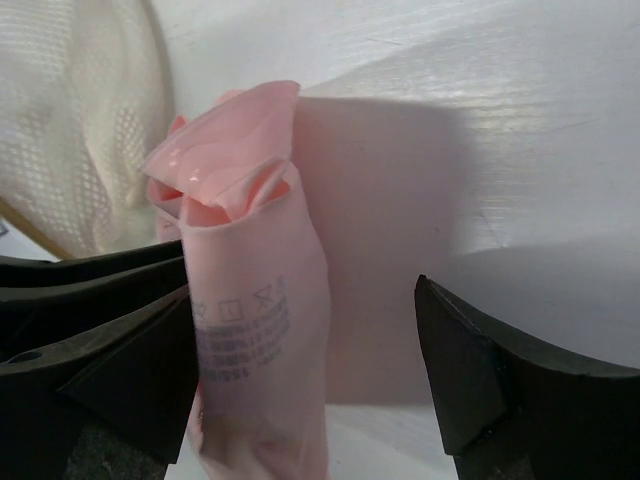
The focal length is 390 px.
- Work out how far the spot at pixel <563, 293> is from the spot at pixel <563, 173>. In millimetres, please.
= 37
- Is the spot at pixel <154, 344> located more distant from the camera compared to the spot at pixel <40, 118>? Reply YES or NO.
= NO
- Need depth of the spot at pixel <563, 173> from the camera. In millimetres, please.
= 116
